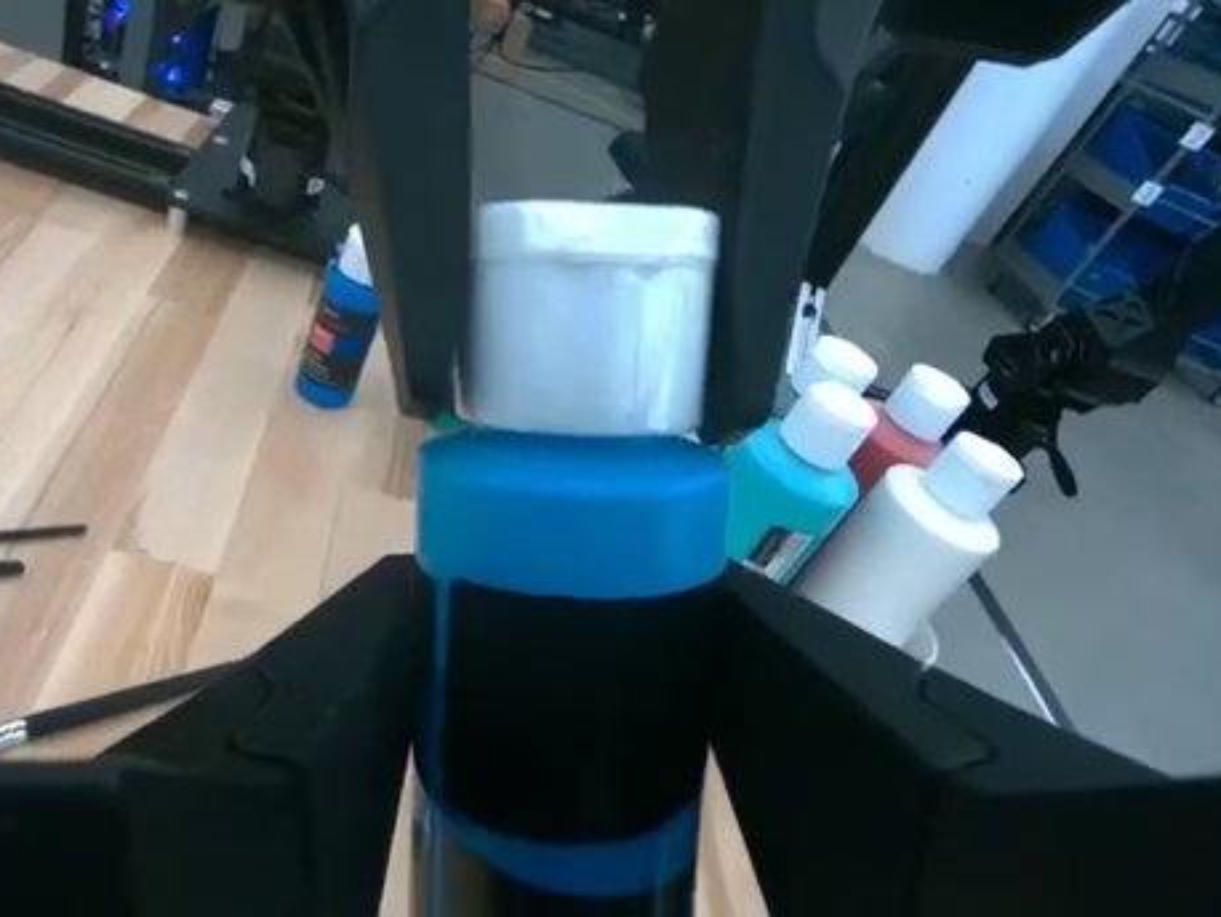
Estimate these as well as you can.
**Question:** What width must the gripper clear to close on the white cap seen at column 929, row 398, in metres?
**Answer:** ~0.03 m.

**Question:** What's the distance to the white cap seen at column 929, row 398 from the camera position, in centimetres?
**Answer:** ~36 cm.

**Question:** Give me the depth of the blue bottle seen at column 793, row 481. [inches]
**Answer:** ~12 in.

